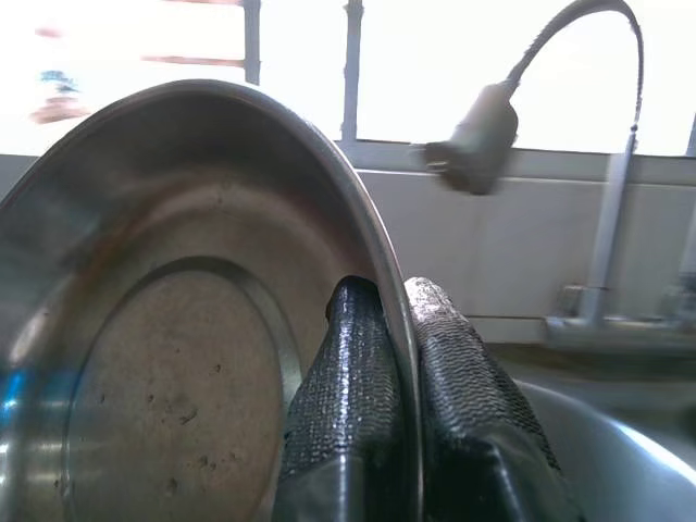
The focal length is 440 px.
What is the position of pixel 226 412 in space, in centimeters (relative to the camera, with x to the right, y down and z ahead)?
(-3.7, 4.8, 13.2)

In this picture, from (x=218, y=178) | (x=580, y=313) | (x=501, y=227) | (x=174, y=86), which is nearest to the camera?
(x=174, y=86)

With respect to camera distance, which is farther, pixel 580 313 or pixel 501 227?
pixel 501 227

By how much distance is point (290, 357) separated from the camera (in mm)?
127

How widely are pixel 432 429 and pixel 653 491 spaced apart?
38.5 cm

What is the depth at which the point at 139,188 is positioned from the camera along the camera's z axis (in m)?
0.16

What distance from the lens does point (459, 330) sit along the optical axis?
0.07 m

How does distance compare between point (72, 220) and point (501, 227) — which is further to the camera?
point (501, 227)

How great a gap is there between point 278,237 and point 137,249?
0.218ft

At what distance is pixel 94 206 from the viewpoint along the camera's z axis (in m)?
0.16

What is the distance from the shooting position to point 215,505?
0.13 metres

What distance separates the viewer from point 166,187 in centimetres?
15.8

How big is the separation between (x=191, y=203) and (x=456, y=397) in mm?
125

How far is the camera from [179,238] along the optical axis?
6.27 inches

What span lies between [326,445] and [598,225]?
47.0 centimetres

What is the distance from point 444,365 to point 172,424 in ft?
0.36

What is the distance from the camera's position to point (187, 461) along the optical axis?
0.14 m

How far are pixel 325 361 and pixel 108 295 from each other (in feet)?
0.45

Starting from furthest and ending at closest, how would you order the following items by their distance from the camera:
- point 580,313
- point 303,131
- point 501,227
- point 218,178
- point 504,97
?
point 501,227 > point 580,313 > point 504,97 > point 218,178 > point 303,131

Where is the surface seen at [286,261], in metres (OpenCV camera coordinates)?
(-0.019, 0.002, 0.134)

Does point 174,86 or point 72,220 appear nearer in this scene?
point 174,86

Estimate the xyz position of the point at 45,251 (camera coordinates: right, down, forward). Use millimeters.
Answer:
(-116, -1, 166)

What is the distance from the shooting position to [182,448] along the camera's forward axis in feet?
0.45
